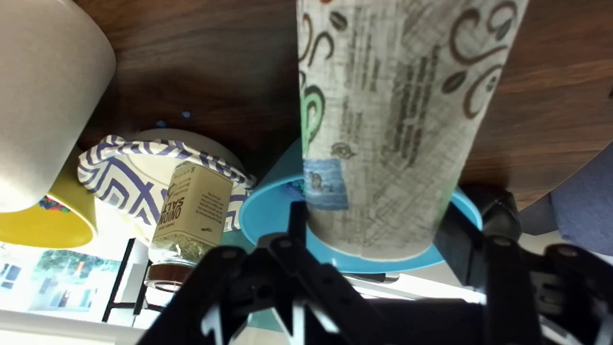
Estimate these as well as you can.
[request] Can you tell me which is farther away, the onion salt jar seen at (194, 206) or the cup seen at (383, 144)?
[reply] The onion salt jar
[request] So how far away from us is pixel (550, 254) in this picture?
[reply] 11 centimeters
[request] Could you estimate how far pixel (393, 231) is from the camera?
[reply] 14 centimeters
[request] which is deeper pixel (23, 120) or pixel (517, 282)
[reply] Pixel (23, 120)
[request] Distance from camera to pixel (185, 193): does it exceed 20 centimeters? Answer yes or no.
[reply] Yes
